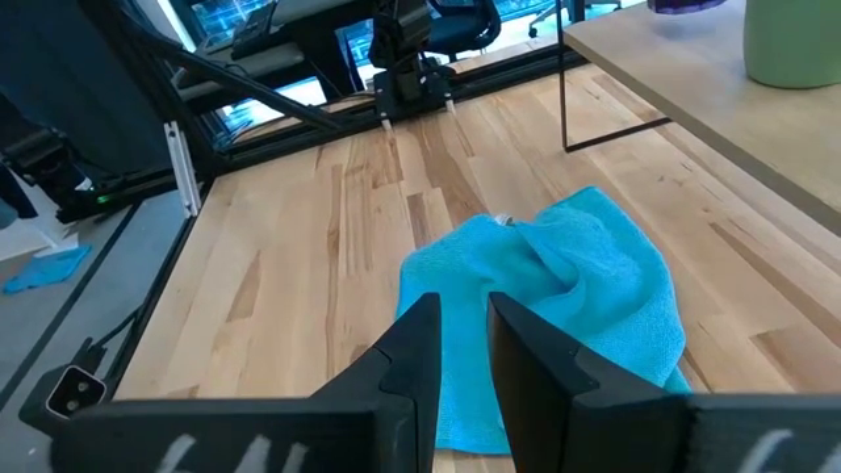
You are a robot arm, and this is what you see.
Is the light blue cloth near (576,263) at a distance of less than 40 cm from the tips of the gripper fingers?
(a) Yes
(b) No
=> a
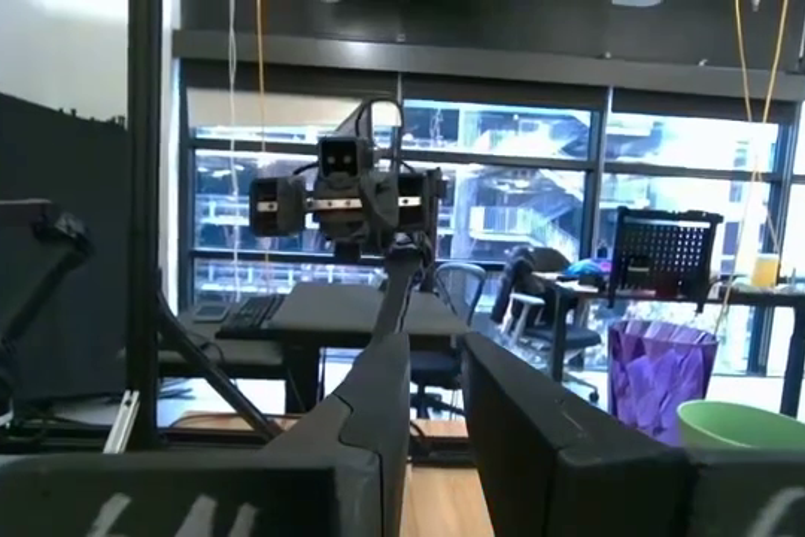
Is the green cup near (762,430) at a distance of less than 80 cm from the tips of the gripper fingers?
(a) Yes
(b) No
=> a
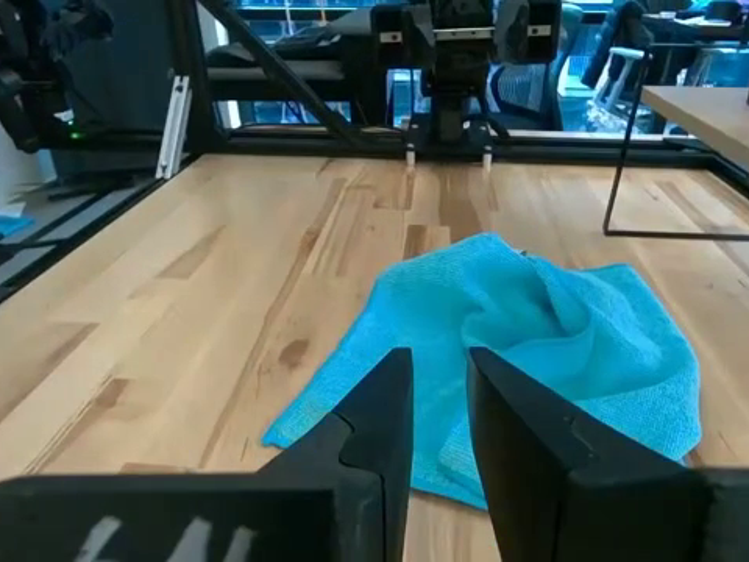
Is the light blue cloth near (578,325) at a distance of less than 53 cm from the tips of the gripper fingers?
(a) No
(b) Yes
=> b
